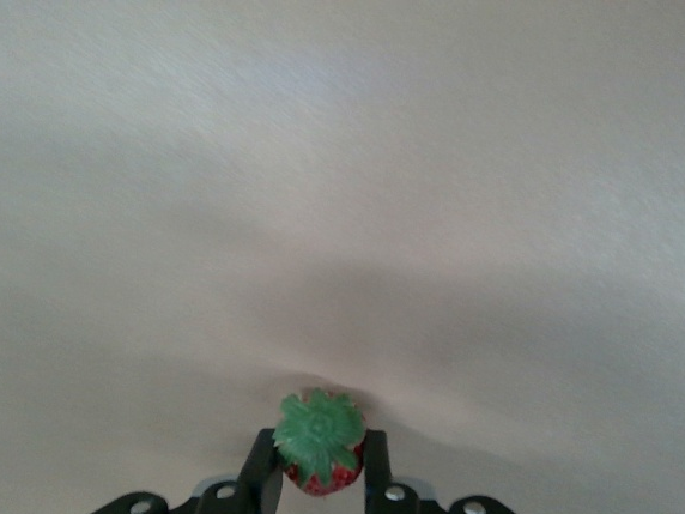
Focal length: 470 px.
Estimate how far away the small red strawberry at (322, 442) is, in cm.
14.4
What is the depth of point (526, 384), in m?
0.165
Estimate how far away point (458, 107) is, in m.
0.149
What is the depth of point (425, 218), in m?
0.156
